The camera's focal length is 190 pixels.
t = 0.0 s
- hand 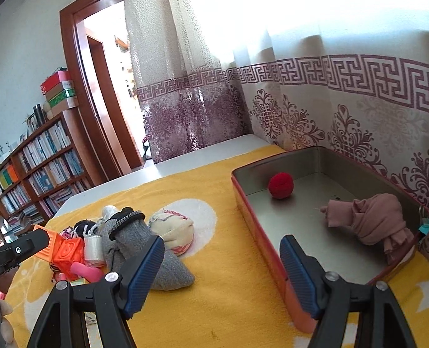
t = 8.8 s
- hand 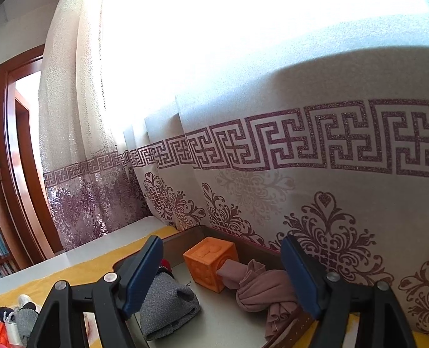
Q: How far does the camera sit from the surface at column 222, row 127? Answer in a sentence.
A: The depth is 183 millimetres.
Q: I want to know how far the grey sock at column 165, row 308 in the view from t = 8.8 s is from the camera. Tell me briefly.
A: Close to 165 millimetres.
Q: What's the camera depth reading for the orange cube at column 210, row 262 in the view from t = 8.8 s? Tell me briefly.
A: 217 millimetres or so.
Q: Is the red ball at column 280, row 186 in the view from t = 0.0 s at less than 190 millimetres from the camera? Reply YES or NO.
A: NO
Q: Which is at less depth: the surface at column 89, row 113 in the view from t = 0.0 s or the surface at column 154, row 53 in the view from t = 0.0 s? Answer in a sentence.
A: The surface at column 154, row 53 in the view from t = 0.0 s is in front.
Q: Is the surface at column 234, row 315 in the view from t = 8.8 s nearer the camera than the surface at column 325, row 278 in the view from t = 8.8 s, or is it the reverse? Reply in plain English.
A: The surface at column 325, row 278 in the view from t = 8.8 s, it seems.
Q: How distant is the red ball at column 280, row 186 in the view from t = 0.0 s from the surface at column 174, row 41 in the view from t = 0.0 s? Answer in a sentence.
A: It's about 584 millimetres.
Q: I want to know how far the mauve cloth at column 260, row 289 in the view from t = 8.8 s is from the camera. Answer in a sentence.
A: That's 163 millimetres.
